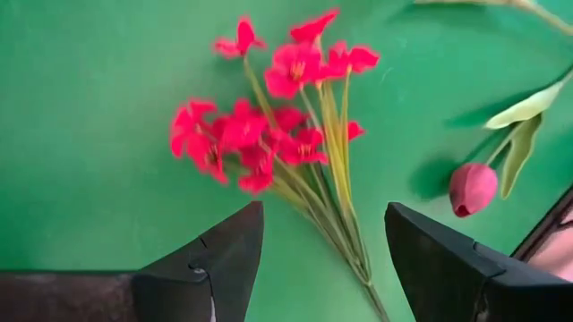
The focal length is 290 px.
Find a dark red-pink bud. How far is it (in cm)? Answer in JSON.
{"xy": [473, 187], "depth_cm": 22.6}
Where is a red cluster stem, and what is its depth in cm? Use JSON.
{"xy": [268, 134], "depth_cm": 18.1}
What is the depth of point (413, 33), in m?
0.208
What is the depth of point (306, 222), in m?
0.215
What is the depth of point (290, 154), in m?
0.185
